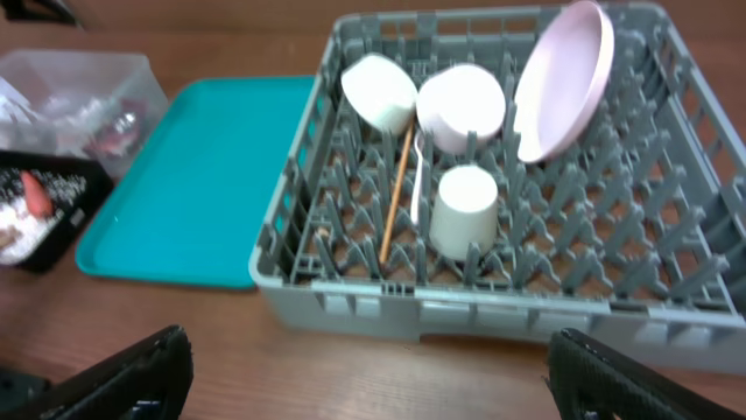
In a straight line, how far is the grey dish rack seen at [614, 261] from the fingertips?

16.6 in

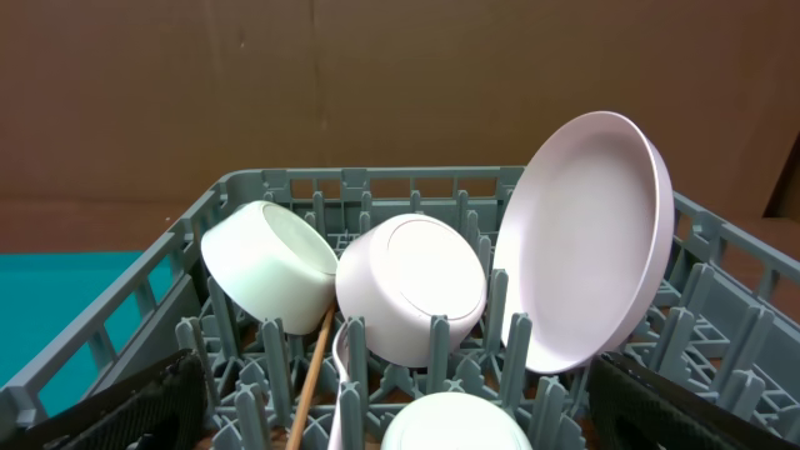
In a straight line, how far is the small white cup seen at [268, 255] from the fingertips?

8.3 in

